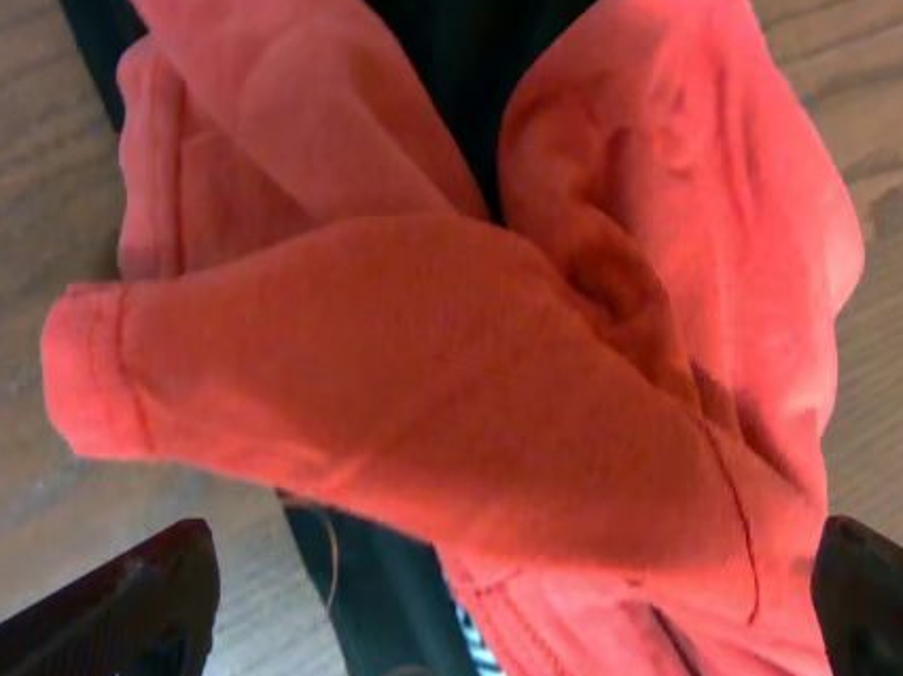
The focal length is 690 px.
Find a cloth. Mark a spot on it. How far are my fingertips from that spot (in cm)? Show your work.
Where the fingertips would meet: at (509, 576), depth ≈ 9.5 cm
Cloth: at (539, 388), depth ≈ 12.0 cm
Ahead = object depth − fingertip depth = 12.0 − 9.5 = 2.5 cm
Right of the fingertips ≈ 0.5 cm
Down from the fingertips ≈ -2.3 cm
Straight-line distance = √(ahead² + right² + down²) = √(2.5² + 0.5² + (-2.3)²) = 3.4 cm
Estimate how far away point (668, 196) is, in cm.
14.0
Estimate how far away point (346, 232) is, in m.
0.12
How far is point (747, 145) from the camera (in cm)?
14.7
